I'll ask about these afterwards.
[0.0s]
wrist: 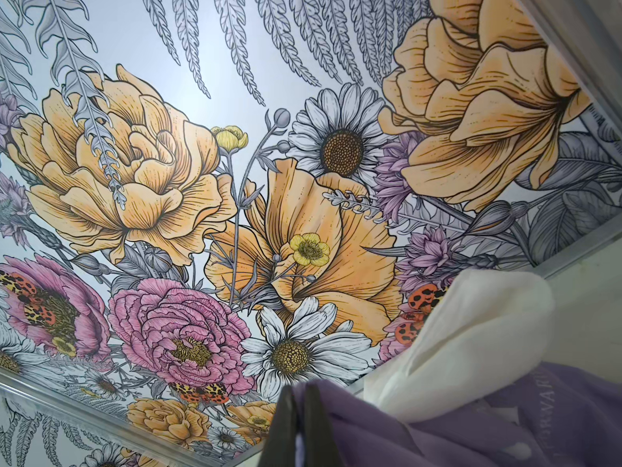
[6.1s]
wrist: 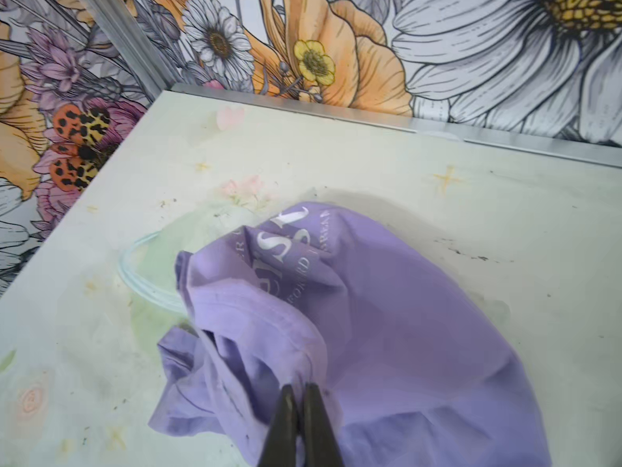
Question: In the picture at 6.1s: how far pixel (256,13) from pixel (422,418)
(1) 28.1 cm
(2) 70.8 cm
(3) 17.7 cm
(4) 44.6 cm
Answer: (4) 44.6 cm

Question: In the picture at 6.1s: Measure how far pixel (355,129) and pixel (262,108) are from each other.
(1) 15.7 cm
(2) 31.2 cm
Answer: (1) 15.7 cm

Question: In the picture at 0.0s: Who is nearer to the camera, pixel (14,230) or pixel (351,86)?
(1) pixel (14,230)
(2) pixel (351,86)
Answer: (2) pixel (351,86)

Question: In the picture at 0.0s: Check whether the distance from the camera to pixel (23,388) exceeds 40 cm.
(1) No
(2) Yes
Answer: (2) Yes

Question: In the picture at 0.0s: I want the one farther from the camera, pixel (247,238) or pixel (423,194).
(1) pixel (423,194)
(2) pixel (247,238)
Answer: (2) pixel (247,238)

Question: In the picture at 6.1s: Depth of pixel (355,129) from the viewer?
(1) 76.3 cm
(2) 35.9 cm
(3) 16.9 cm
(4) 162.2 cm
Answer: (2) 35.9 cm

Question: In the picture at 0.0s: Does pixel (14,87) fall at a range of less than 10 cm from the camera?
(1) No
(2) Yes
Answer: (1) No

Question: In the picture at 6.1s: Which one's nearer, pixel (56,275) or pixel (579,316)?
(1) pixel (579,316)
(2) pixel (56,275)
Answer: (1) pixel (579,316)

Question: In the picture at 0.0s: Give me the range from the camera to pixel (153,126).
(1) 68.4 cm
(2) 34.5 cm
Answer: (2) 34.5 cm

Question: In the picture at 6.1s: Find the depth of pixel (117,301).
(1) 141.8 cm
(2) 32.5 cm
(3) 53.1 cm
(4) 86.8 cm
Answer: (2) 32.5 cm

